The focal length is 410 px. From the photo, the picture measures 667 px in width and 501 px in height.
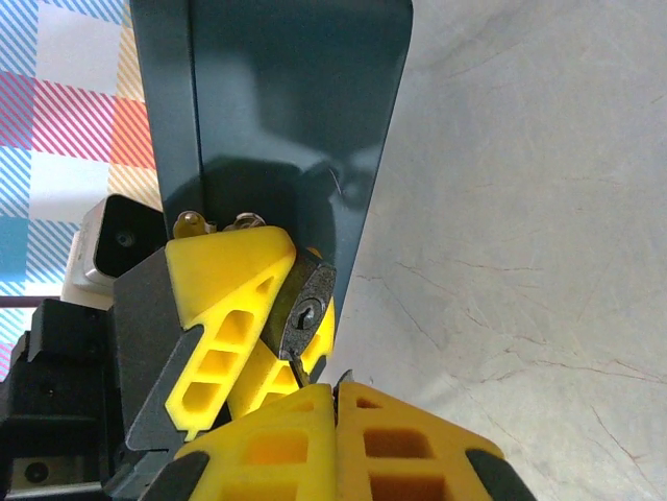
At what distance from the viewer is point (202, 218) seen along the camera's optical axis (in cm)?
13.4

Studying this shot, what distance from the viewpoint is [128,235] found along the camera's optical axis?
7.14 inches

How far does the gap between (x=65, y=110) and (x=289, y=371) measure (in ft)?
1.813

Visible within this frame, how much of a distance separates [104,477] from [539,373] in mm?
145

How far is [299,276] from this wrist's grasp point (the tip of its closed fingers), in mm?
40

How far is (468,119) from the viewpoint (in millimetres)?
187

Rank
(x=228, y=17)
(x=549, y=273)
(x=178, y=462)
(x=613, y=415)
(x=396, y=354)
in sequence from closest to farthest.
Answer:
(x=178, y=462), (x=228, y=17), (x=613, y=415), (x=549, y=273), (x=396, y=354)

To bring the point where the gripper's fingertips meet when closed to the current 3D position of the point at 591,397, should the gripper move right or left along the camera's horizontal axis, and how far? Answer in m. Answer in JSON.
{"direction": "right", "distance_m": 0.082}

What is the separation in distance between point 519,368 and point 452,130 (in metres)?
0.111

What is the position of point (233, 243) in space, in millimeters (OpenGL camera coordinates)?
(-28, 2, -121)

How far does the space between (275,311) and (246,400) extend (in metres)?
0.031

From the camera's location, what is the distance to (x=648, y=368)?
0.116m

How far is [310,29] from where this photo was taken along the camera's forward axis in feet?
0.351

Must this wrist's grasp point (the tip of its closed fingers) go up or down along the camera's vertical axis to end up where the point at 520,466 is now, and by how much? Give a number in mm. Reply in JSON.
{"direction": "down", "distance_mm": 44}

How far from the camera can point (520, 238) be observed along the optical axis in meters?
0.157

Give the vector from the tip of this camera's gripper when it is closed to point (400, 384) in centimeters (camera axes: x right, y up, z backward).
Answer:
(3.7, -3.5, -12.3)

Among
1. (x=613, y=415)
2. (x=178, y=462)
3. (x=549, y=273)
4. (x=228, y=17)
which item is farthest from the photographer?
(x=549, y=273)

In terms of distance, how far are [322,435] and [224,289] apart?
0.054 m

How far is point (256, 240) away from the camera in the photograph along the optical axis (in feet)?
0.402

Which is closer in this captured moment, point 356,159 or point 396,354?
point 356,159

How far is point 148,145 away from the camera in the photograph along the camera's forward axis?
0.571m

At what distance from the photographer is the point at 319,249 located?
148 mm

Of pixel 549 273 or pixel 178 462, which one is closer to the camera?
pixel 178 462

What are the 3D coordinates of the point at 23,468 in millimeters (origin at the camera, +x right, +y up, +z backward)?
(-84, -60, -113)

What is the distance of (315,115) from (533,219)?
0.091m

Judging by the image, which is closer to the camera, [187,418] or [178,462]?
[178,462]

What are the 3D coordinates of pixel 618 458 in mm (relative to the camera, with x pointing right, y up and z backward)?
(86, -62, -121)
